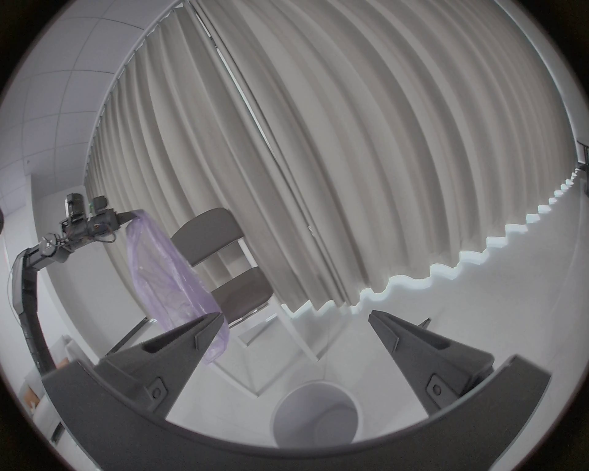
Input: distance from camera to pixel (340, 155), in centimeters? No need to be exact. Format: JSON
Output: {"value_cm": 57}
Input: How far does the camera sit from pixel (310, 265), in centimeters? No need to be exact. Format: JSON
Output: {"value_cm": 86}
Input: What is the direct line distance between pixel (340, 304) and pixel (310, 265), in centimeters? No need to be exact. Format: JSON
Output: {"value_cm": 28}
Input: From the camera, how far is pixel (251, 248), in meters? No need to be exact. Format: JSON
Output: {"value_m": 0.85}
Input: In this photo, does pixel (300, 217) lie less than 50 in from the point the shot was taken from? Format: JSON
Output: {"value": true}
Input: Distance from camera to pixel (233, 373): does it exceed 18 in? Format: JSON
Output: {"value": true}
